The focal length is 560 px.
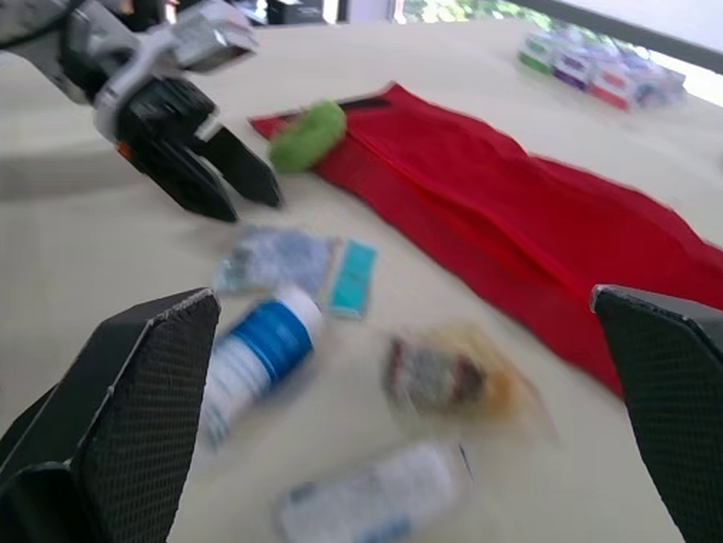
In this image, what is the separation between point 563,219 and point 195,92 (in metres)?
0.263

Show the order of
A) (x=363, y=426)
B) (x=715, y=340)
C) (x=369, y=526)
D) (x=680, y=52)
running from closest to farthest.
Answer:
1. (x=715, y=340)
2. (x=369, y=526)
3. (x=363, y=426)
4. (x=680, y=52)

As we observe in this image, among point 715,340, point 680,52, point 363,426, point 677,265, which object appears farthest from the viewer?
point 680,52

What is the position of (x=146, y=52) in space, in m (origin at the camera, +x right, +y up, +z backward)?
(-0.134, 0.137, -0.346)

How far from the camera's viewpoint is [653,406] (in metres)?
0.084

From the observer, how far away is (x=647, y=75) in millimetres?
609

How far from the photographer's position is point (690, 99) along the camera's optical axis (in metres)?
0.647

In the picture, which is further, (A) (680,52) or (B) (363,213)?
(A) (680,52)

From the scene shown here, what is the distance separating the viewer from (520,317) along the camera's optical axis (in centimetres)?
32.0

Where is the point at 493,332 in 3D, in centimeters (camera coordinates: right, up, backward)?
(7.4, -3.4, -31.8)

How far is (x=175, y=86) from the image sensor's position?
0.351 meters

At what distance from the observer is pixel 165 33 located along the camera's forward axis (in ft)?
1.135

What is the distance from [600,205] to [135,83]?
12.65 inches

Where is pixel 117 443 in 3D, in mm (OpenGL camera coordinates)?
(-28, -20, -64)

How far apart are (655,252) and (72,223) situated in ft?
1.259

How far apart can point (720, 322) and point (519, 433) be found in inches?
7.89

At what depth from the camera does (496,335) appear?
31.6 cm

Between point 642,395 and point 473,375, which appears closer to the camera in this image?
point 642,395

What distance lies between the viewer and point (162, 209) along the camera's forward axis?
0.382m

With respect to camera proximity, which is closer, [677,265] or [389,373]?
[389,373]

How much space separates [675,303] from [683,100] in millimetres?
664

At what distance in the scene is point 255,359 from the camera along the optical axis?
261 mm

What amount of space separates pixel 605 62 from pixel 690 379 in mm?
656
